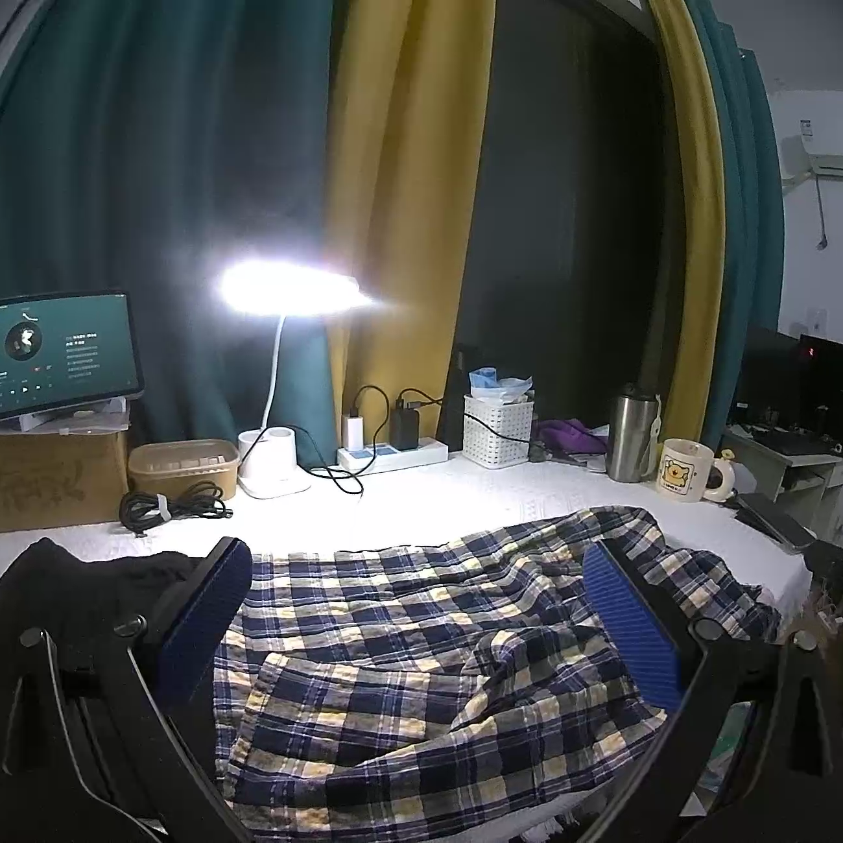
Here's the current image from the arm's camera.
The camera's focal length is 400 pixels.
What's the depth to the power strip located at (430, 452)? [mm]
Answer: About 697 mm.
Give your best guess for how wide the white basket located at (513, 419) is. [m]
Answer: roughly 0.121 m
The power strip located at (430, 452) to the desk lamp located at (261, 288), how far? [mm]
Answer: My estimate is 409 mm.
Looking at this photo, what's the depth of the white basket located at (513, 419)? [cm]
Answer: Approximately 67.2 cm.
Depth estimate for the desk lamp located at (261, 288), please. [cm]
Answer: It's roughly 39.5 cm from the lens.
